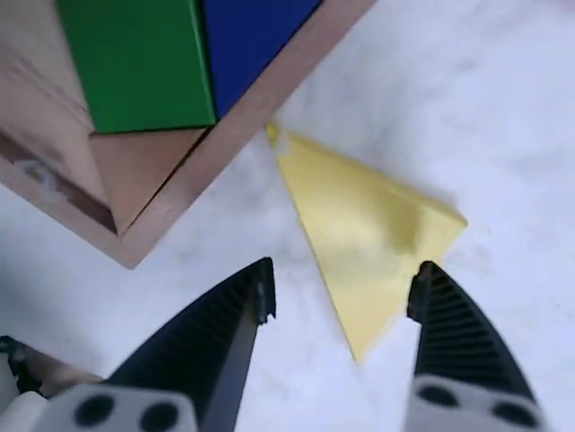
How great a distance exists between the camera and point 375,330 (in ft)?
0.53

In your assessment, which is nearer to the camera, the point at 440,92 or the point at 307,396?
the point at 440,92

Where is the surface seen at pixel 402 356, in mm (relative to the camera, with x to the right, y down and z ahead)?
(43, 58, 167)

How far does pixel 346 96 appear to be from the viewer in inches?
4.70

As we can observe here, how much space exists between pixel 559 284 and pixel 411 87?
0.09 m

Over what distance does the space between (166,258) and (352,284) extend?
2.74 inches

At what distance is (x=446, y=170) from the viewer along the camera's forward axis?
12.9 centimetres

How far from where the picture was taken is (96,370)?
17.8cm

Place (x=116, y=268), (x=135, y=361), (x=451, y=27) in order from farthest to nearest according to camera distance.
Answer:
(x=116, y=268), (x=451, y=27), (x=135, y=361)

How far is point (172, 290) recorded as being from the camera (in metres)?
0.16

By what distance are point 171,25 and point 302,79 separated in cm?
3.6

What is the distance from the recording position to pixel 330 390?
0.585 feet

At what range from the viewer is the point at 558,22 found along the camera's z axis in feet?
0.35

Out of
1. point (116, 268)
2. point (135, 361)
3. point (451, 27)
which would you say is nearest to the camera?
point (135, 361)

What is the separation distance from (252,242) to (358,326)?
0.179 ft

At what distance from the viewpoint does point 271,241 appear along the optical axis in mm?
144

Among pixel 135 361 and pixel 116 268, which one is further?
pixel 116 268

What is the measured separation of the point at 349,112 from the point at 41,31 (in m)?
0.09

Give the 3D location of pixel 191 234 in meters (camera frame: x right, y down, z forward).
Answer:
(-0.038, 0.006, 0.145)

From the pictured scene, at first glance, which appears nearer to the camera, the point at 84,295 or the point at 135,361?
the point at 135,361

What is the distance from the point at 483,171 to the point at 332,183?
4.7cm

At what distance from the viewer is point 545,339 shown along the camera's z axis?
160 mm

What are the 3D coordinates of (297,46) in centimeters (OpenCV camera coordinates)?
(0.0, -4.4, 10.5)
